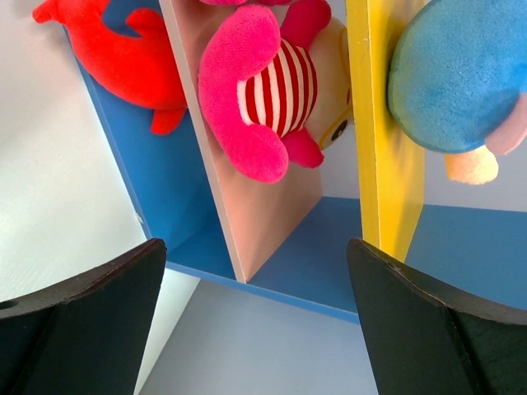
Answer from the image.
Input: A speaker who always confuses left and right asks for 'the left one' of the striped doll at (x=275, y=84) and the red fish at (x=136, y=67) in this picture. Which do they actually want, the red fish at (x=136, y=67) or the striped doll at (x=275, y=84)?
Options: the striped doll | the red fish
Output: the striped doll
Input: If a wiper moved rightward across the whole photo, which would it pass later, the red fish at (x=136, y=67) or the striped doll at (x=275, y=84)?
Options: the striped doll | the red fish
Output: the striped doll
